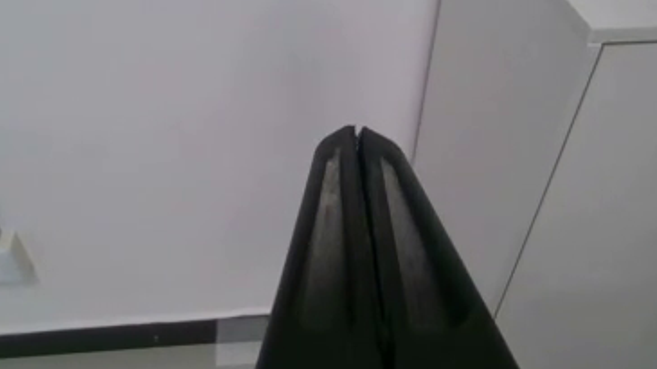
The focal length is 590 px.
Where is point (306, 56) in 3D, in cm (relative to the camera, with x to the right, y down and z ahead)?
(-2.7, -15.6, 71.5)

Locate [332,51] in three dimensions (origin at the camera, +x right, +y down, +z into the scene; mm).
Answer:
(3, -162, 712)

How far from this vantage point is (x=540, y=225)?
18.96 inches

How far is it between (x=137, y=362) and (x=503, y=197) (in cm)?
83.7

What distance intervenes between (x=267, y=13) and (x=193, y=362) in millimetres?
717

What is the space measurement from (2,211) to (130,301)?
0.925 ft

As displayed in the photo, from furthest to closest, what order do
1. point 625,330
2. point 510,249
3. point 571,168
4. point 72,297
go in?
point 72,297, point 625,330, point 510,249, point 571,168

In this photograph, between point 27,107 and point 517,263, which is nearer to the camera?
point 517,263

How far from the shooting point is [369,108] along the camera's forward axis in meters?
0.783

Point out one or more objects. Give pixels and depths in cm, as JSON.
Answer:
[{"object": "white cabinet", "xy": [638, 182], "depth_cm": 45.6}]

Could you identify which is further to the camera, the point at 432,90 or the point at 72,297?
the point at 72,297

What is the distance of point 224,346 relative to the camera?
1137 millimetres

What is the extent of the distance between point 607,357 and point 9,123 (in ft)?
2.563

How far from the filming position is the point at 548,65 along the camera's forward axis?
431 mm

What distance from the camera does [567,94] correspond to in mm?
409

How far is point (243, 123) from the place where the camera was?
777 mm

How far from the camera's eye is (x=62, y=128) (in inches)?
29.42

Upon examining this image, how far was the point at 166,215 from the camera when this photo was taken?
0.886 meters
